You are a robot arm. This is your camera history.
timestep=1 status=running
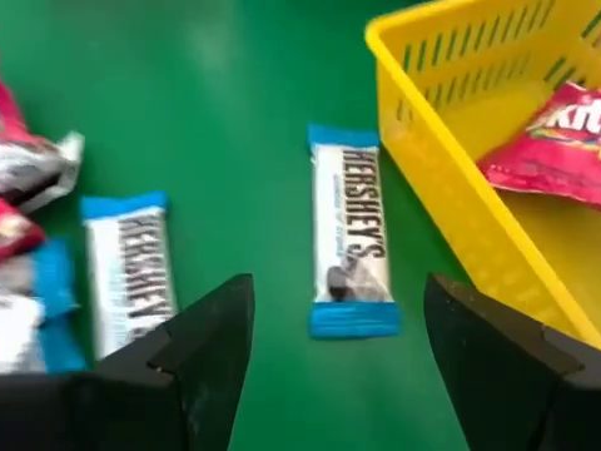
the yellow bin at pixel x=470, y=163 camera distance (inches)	5
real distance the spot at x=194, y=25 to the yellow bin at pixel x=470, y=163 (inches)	7
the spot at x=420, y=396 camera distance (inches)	6
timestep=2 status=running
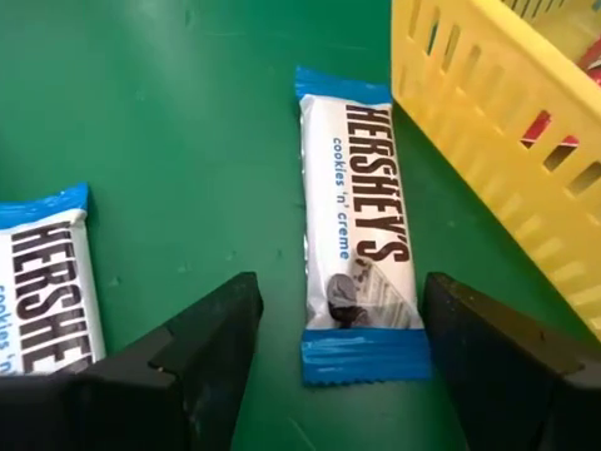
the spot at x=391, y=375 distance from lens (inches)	4
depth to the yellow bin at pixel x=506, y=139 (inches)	4
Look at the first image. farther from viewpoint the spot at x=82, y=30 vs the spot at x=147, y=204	spot at x=82, y=30
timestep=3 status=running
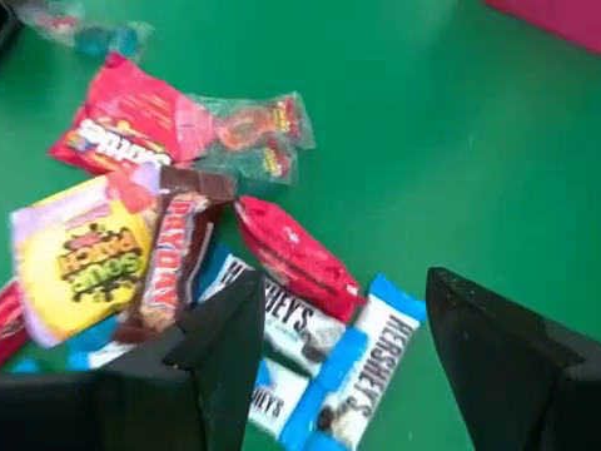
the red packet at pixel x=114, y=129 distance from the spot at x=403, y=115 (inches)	7
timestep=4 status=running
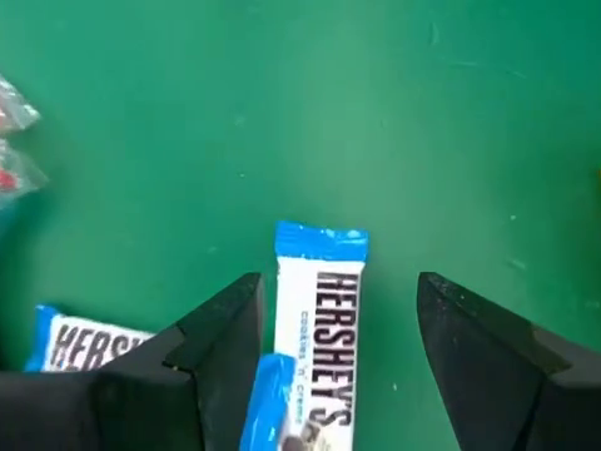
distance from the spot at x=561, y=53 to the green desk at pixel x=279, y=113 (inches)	4
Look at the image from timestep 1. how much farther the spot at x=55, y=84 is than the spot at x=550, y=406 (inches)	6
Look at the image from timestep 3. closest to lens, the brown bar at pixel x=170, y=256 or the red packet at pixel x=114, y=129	brown bar
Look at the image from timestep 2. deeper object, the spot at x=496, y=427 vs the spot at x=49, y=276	spot at x=49, y=276
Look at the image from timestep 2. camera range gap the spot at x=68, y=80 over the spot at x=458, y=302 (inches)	2
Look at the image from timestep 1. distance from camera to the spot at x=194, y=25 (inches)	9
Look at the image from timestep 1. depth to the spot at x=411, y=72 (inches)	7
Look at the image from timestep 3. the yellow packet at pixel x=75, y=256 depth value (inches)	8
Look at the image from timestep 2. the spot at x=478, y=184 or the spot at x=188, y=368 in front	spot at x=188, y=368
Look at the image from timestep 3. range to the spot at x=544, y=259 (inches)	9
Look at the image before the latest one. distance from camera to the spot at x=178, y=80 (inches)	10
